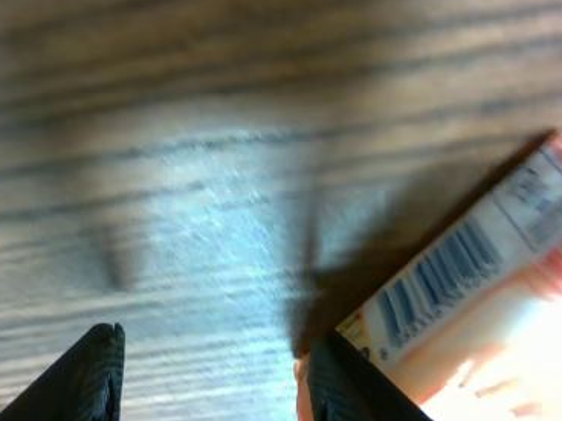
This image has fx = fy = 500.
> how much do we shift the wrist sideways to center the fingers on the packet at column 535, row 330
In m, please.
Roughly 0.05m to the right.
